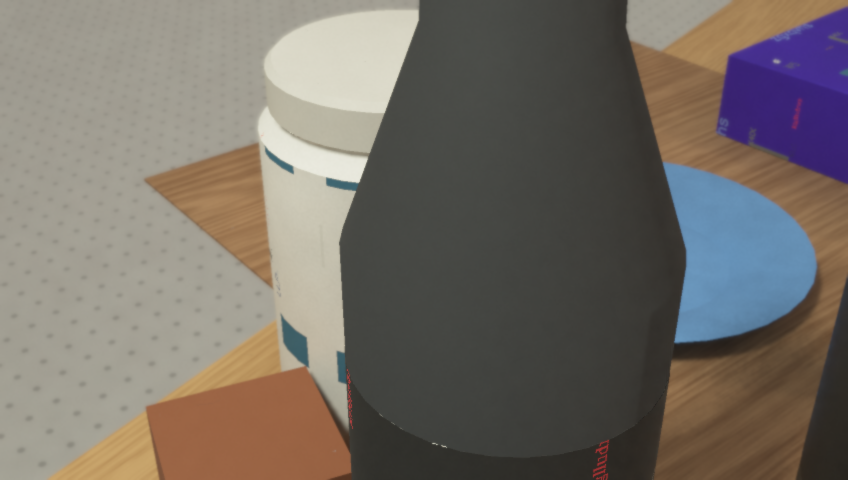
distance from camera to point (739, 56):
502 millimetres
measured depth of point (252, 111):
2170 millimetres
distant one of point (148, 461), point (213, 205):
point (213, 205)
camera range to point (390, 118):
161 millimetres
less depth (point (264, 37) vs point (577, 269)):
point (577, 269)
